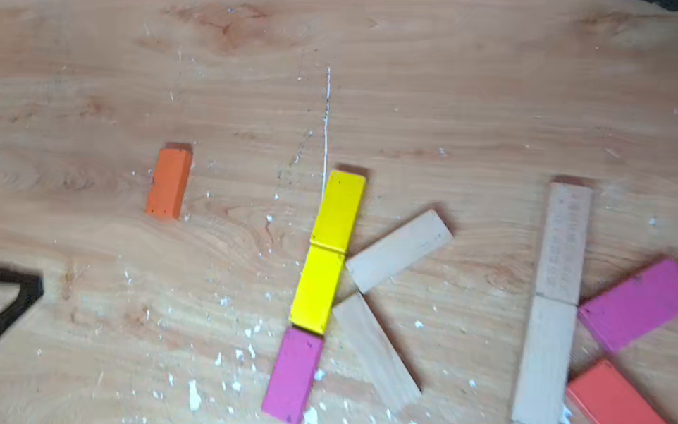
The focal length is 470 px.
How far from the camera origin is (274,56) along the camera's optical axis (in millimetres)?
453

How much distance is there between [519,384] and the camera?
1.097 ft

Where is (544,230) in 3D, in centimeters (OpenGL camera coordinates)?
(13.4, -1.1, -35.8)

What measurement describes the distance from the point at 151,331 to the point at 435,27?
348 mm

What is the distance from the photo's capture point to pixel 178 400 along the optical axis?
373 millimetres

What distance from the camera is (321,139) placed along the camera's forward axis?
420mm

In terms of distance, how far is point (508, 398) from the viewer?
1.133 ft

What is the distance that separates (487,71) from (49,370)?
45.3 cm

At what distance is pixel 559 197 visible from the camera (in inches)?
14.30

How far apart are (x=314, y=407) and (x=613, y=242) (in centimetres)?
23.0

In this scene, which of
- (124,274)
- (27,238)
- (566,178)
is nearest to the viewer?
(566,178)

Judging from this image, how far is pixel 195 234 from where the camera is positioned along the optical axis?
41.2 centimetres

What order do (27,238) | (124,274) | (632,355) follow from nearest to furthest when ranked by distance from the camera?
1. (632,355)
2. (124,274)
3. (27,238)

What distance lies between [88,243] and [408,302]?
301 millimetres

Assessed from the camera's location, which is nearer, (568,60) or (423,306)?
(423,306)

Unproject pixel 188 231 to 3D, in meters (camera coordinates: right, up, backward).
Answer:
(-0.138, -0.017, -0.414)

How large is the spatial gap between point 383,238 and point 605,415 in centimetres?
16.6

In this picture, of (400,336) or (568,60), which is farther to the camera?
(568,60)

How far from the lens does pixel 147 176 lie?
17.24 inches

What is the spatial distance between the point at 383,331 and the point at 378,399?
0.046 metres

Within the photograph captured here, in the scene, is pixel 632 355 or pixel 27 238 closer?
pixel 632 355

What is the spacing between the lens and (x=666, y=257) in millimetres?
357

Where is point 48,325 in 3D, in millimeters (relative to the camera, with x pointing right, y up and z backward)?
(-278, -102, -410)
